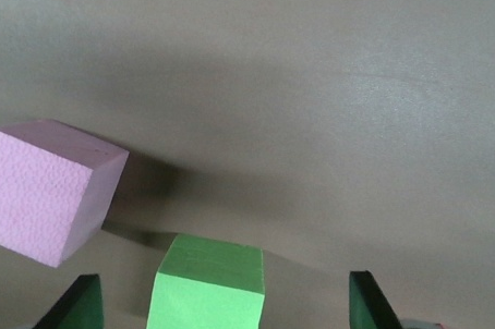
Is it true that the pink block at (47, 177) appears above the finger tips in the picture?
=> yes
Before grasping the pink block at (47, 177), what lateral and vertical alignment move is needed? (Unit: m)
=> 0.099 m to the left, then 0.025 m up
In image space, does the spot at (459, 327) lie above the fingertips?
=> no
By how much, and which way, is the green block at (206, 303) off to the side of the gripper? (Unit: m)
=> 0.015 m to the left
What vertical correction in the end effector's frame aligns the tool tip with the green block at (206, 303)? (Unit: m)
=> 0.046 m down
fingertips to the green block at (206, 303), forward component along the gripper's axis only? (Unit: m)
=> about 0.062 m
